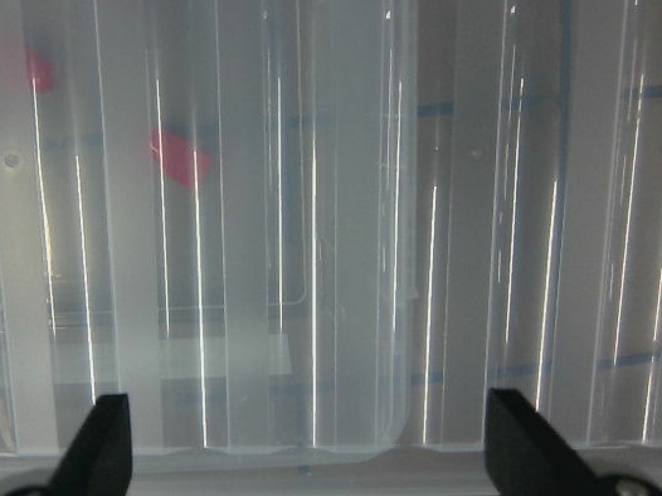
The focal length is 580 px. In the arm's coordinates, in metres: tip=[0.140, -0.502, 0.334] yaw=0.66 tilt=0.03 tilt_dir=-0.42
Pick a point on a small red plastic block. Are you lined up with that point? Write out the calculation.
Small red plastic block: pixel (174, 152)
Where the gripper would land: (280, 264)
Offset right in the image ≈ -0.057 m
Offset up in the image ≈ 0.063 m
Image right, in the arm's axes = (cos(yaw), sin(yaw)) = (cos(0.66), sin(0.66)) = (0.790, 0.613)
Image up, in the arm's axes = (-sin(yaw), cos(yaw)) = (-0.613, 0.790)
Move = offset right × image right + offset up × image up = -0.057 × (0.790, 0.613) + 0.063 × (-0.613, 0.790) = (-0.084, 0.015) m
New position = tip + move = (0.140, -0.502) + (-0.084, 0.015) = (0.056, -0.487) m
Length of the move = √((-0.084)² + 0.015²) = 0.085 m
Lined up (within 0.02 m)? 0.085 ≥ 0.02, so no
